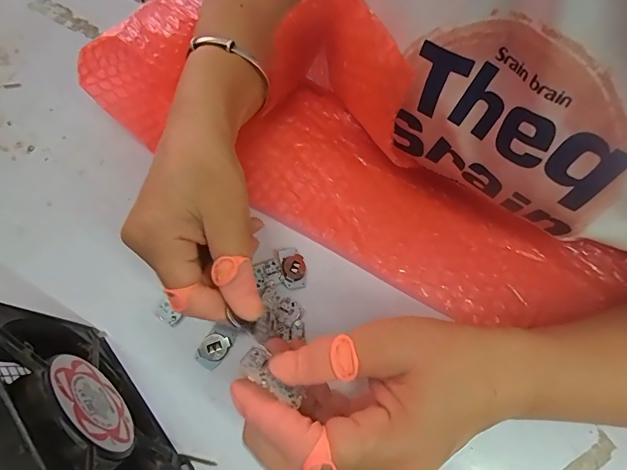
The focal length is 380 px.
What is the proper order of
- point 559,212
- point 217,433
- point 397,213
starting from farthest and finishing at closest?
1. point 397,213
2. point 217,433
3. point 559,212

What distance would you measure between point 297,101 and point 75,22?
9.20 inches

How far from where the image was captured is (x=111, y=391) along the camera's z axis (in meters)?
0.220

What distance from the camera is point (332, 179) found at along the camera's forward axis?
0.946 ft

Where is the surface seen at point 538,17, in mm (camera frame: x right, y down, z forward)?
(98, -95, 168)

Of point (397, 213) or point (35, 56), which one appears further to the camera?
point (35, 56)

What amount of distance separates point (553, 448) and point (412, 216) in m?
0.174

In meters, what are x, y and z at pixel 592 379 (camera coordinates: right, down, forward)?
(0.138, 0.072, 0.191)

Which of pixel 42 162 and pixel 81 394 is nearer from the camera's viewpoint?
pixel 81 394

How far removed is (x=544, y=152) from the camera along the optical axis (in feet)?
0.635

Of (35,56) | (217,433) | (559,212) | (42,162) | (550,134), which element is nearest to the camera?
(550,134)

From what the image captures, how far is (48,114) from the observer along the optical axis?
32.8 centimetres

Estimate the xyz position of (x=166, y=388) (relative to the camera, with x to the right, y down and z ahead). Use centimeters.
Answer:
(-10.1, 10.5, 26.2)

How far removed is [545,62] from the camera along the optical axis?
0.174 metres

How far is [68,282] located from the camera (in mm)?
284

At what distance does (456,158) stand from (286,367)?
0.160 metres

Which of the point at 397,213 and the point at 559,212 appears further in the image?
the point at 397,213

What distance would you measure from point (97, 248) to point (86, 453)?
0.166 metres

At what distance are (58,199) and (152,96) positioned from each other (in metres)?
0.112

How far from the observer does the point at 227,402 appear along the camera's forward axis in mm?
256

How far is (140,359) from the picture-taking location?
0.268 meters

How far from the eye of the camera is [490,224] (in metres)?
0.291

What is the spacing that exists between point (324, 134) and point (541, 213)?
167 millimetres
